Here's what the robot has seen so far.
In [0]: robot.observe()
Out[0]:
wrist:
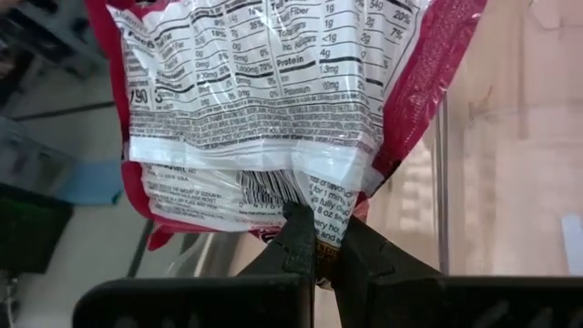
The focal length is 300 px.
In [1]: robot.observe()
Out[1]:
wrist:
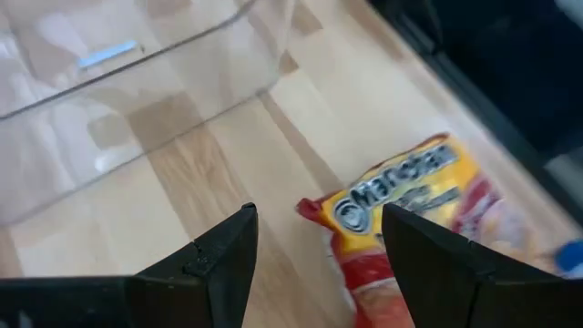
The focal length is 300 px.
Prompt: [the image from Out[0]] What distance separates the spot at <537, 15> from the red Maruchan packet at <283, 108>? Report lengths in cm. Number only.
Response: 28.8

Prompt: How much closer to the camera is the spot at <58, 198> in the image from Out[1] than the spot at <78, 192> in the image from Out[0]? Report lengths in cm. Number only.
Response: 192.0

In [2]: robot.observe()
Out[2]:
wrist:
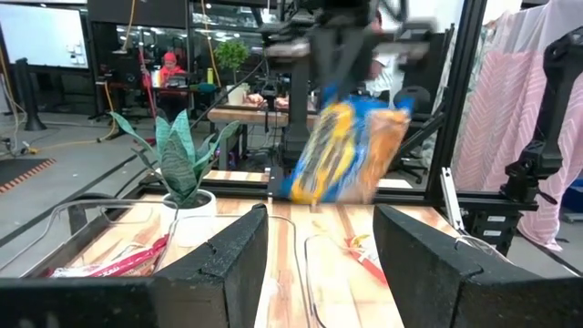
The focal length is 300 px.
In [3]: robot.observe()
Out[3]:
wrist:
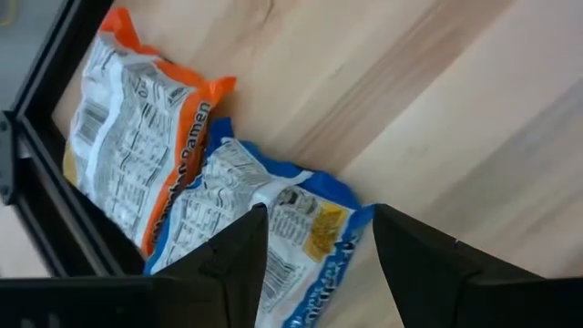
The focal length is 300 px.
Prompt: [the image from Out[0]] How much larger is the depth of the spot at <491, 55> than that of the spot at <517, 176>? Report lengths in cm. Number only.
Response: 4.5

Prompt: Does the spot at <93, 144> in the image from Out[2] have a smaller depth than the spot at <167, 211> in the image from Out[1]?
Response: No.

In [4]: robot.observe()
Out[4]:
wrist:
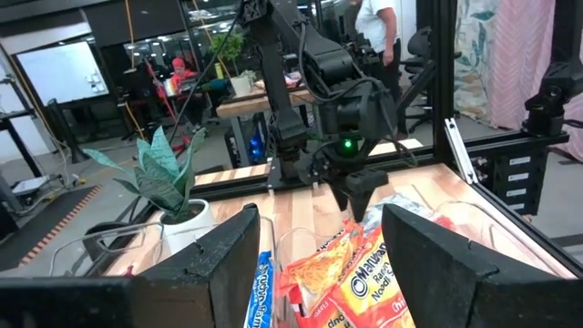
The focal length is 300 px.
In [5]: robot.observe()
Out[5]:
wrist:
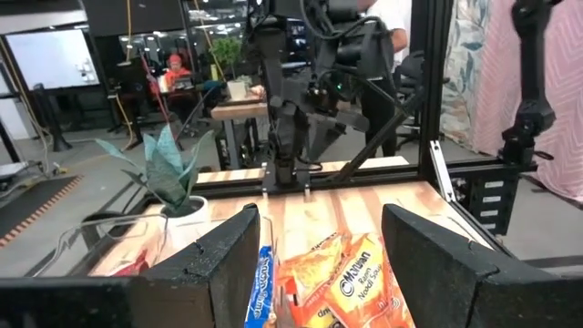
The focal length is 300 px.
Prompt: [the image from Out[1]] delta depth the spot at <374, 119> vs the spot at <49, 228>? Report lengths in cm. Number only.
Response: 7.1

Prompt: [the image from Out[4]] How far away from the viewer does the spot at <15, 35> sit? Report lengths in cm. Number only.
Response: 426.9

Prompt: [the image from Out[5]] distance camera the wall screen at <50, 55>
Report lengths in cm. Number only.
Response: 430.2

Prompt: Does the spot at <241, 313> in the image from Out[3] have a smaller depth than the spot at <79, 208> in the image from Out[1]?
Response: Yes.

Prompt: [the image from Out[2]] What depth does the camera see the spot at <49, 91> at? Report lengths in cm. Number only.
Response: 442.1

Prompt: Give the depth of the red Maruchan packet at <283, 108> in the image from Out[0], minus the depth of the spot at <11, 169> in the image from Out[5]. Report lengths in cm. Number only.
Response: -330.7

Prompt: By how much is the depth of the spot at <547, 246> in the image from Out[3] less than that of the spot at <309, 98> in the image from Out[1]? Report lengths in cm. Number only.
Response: 11.7

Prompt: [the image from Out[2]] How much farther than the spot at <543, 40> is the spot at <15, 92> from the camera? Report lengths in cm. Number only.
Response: 181.0

